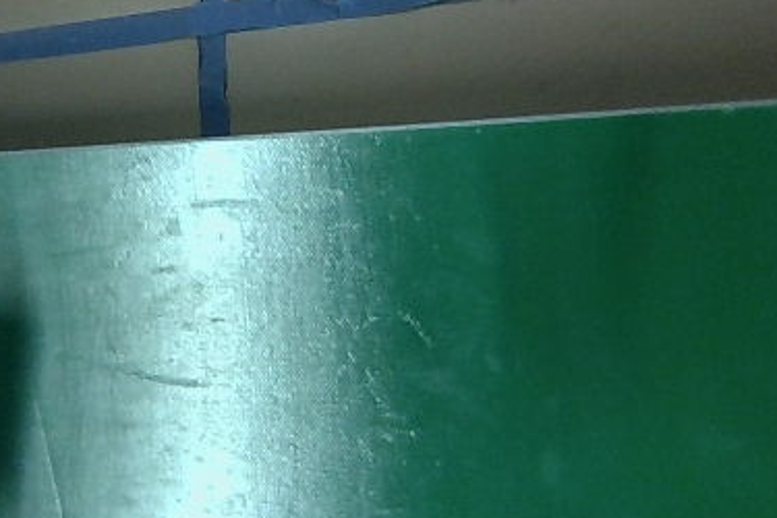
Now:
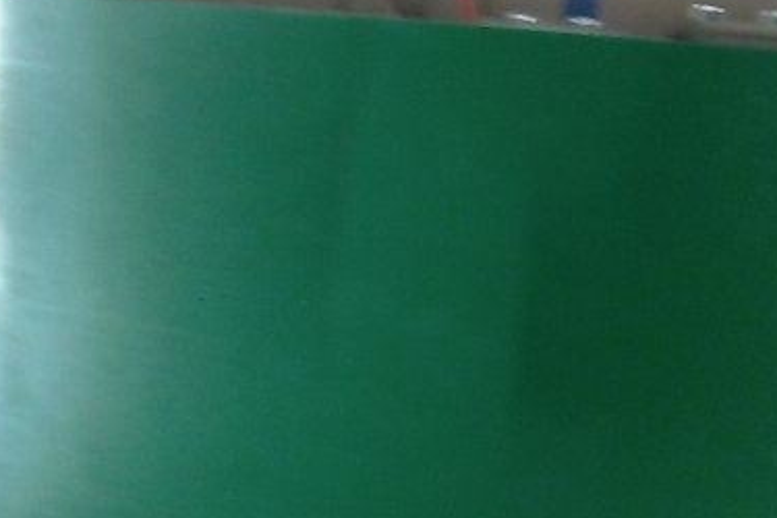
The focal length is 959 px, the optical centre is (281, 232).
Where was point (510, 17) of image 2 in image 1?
out of view
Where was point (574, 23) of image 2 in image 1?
out of view
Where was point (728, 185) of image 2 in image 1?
out of view
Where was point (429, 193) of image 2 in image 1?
out of view
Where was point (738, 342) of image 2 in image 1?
out of view
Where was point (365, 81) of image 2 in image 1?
out of view
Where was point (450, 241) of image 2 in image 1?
out of view
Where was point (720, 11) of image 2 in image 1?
out of view
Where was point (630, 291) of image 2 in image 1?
out of view
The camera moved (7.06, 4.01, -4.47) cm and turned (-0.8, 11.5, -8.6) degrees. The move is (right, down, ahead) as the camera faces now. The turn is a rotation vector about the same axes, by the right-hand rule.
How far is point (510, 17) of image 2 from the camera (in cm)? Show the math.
Same point in image 1: out of view, so can't triangulate
Estimated depth ≈ 28.7 cm
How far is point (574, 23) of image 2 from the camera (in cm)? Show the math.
Same point in image 1: out of view, so can't triangulate
Estimated depth ≈ 28.4 cm
